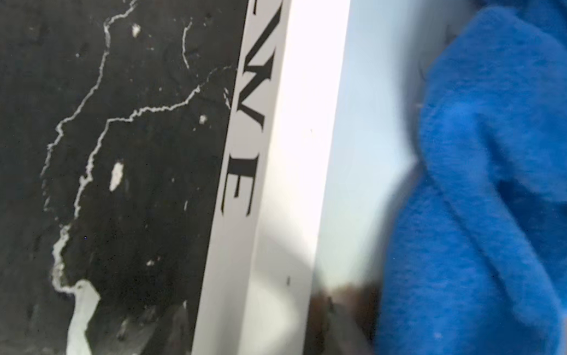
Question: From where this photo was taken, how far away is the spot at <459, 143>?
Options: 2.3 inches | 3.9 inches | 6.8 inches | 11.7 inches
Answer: 3.9 inches

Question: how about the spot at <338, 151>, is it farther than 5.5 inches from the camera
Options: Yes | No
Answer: No

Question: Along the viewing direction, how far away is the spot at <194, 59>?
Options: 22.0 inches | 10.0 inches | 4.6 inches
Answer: 4.6 inches

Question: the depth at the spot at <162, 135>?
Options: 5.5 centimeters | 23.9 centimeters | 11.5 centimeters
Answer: 11.5 centimeters

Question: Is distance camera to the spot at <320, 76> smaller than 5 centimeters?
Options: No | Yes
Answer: No

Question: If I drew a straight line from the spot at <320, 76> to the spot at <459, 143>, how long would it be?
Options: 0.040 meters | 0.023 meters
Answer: 0.040 meters

